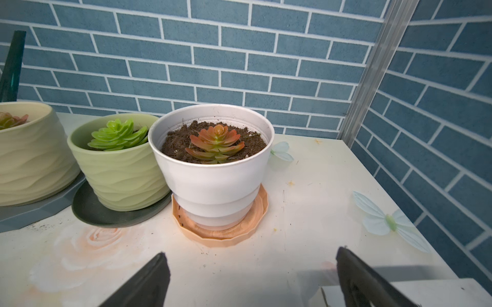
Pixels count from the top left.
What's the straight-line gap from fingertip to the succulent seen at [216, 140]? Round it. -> The succulent seen at [216, 140] is 13 cm away.
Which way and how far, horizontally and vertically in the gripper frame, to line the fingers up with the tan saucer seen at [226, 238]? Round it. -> To line the gripper up with the tan saucer seen at [226, 238] in its own frame, it should move 3 cm left and 9 cm down.
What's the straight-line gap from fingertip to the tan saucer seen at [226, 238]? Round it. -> The tan saucer seen at [226, 238] is 13 cm away.
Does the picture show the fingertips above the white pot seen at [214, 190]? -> No.
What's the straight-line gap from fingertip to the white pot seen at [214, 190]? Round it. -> The white pot seen at [214, 190] is 7 cm away.
